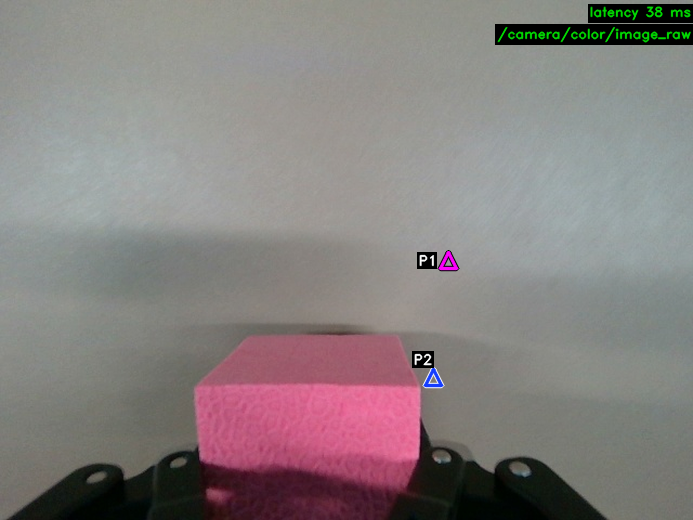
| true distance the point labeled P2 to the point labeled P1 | 0.055 m |
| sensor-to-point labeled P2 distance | 0.195 m |
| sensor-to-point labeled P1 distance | 0.191 m |
